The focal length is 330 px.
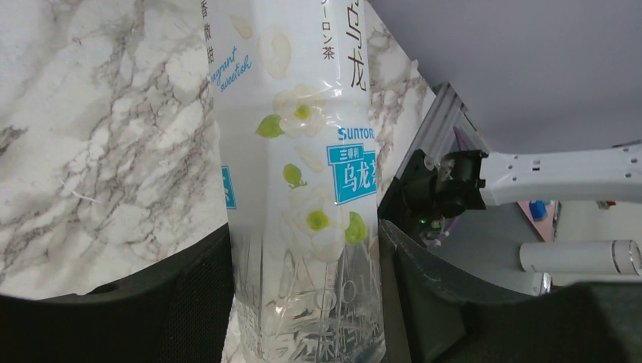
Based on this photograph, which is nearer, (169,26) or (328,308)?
(328,308)

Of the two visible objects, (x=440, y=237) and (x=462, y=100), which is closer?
(x=440, y=237)

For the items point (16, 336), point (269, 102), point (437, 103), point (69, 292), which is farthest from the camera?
point (437, 103)

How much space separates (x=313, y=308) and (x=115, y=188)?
30.0 cm

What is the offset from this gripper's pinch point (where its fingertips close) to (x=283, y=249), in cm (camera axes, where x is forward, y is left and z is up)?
(-4.0, 0.6, -0.3)

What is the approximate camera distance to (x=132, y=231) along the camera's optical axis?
0.33 m

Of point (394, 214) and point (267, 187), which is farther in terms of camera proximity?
point (394, 214)

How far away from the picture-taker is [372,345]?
120 millimetres

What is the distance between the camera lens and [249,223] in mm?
111

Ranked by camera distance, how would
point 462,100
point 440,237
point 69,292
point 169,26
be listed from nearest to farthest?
1. point 69,292
2. point 169,26
3. point 440,237
4. point 462,100

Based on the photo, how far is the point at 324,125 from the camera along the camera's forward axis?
0.11 m

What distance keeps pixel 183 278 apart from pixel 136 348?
23mm

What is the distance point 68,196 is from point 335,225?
0.31m

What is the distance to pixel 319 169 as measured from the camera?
0.11 metres

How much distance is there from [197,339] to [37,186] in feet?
0.99

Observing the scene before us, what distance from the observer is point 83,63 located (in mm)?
329

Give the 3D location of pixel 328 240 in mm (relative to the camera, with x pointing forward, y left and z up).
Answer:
(109, -1, -18)

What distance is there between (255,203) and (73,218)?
0.29 metres

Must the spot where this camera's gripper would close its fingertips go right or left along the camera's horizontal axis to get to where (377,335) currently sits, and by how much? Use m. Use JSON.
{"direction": "right", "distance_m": 0.027}

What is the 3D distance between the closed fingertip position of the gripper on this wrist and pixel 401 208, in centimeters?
43.4

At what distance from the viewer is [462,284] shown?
0.07 m

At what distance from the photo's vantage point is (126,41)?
356 millimetres

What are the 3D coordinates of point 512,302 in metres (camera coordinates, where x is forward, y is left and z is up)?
(0.043, -0.025, -0.015)

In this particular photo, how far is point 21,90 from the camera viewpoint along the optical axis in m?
0.30

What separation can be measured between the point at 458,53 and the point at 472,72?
0.167ft

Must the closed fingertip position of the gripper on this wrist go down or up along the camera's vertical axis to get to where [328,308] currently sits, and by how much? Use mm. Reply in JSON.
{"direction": "down", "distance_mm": 23}

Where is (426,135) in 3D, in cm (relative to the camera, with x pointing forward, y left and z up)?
(65.3, -20.4, 10.0)
